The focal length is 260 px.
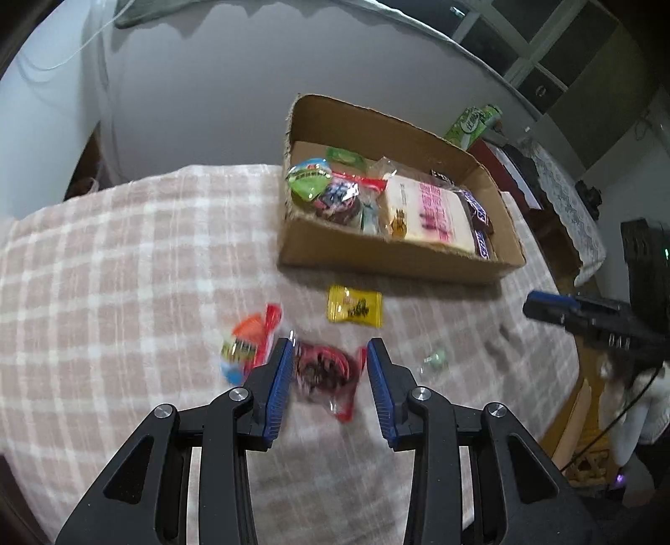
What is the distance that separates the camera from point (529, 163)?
0.840m

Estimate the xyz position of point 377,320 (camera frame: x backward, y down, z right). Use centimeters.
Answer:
(-20.4, 3.3, 3.8)

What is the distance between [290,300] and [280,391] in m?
0.106

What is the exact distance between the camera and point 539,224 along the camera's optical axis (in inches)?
44.99

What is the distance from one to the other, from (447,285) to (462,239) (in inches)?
2.03

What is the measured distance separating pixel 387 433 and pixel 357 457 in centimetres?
11.2

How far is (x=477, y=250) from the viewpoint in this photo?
0.255 meters

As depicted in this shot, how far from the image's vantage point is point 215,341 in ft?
0.522

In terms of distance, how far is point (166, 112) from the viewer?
1.410ft

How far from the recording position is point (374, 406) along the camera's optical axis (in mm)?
175

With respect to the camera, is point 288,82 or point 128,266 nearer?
point 128,266

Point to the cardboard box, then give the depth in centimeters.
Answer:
[377, 255], 18.3 centimeters

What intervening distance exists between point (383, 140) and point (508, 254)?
197 millimetres

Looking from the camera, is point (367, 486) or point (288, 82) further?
point (288, 82)

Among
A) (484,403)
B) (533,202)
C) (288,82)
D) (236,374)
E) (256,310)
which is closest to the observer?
(236,374)

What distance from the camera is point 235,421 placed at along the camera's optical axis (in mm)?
67

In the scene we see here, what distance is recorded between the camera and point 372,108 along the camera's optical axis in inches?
24.83

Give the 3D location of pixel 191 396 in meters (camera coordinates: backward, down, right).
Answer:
(-0.138, 0.077, -0.091)
